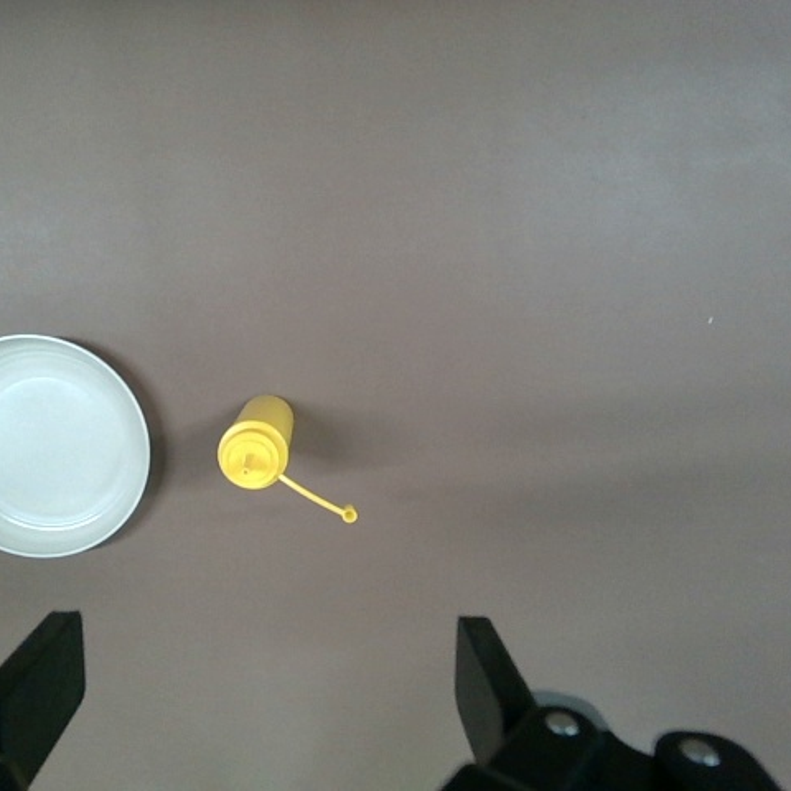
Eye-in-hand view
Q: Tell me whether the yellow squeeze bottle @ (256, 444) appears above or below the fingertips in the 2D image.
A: above
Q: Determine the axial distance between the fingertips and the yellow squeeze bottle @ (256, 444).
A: 26.2 centimeters
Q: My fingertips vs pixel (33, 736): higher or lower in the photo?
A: higher
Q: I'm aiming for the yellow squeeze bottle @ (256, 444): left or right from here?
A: left
